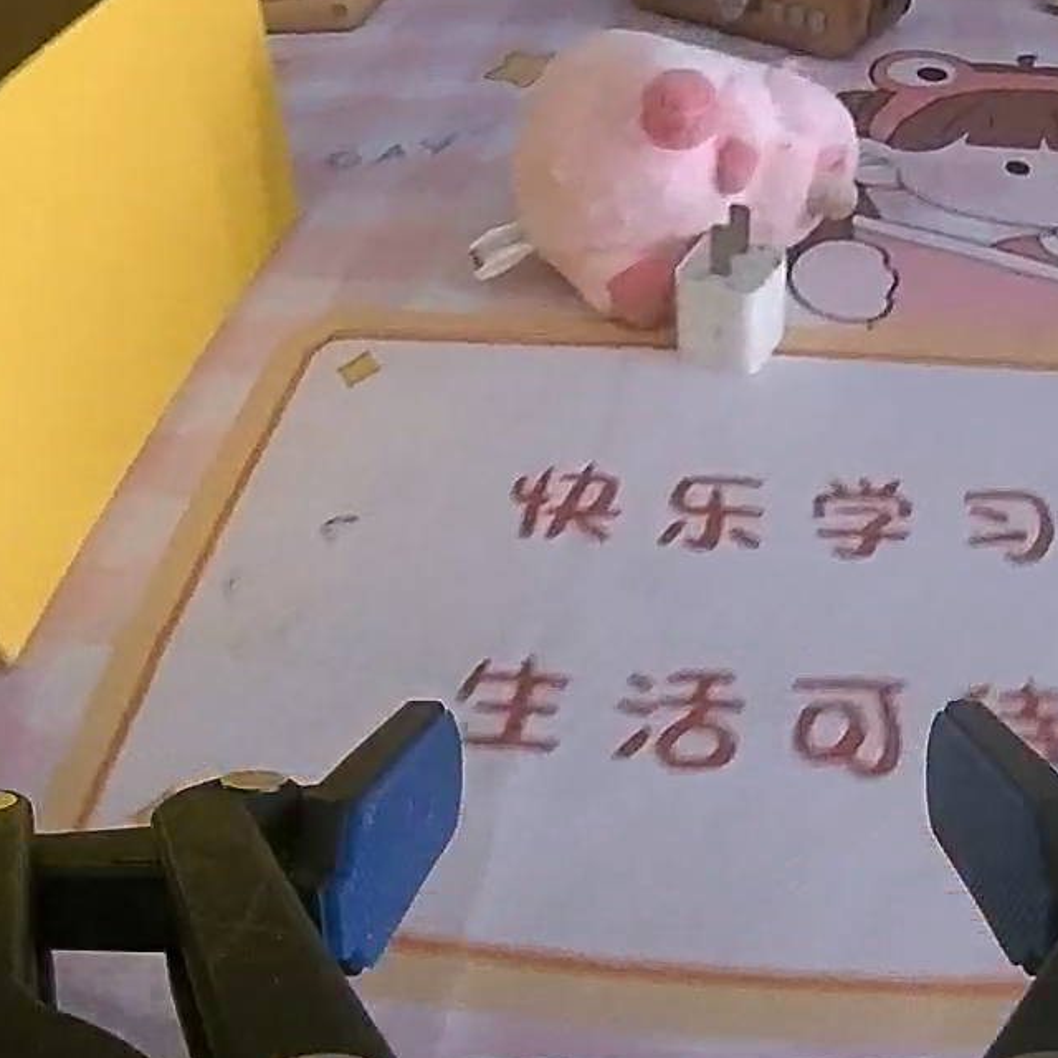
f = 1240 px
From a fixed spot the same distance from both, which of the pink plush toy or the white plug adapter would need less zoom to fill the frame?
The pink plush toy.
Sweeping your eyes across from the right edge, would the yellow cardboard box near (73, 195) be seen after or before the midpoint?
After.
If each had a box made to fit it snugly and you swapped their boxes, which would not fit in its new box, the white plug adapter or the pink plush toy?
The pink plush toy.
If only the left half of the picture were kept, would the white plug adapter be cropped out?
Yes.
